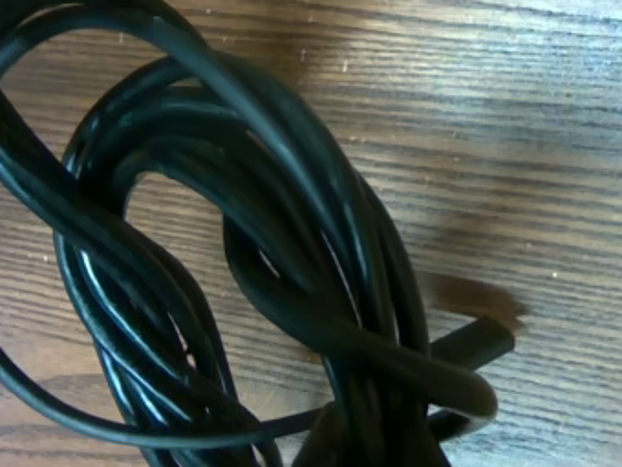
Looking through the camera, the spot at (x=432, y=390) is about 9.7 cm away.
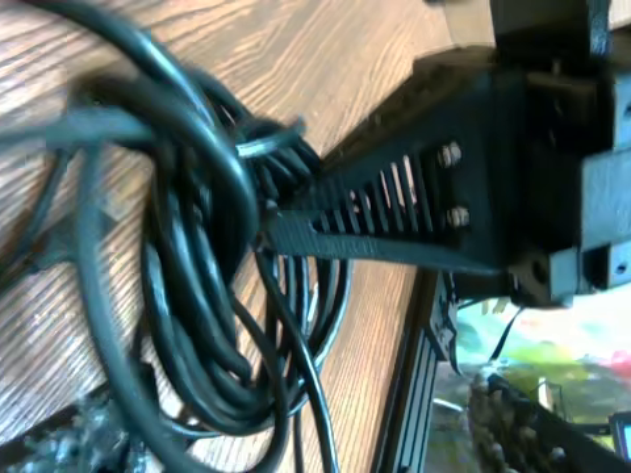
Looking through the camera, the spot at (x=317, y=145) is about 33.4 cm away.
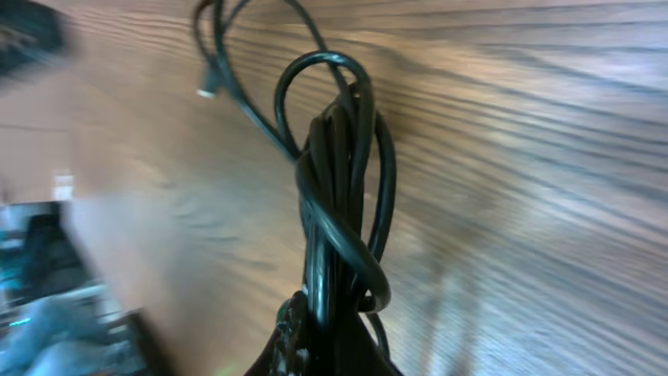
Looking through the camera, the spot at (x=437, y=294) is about 16.4 cm away.
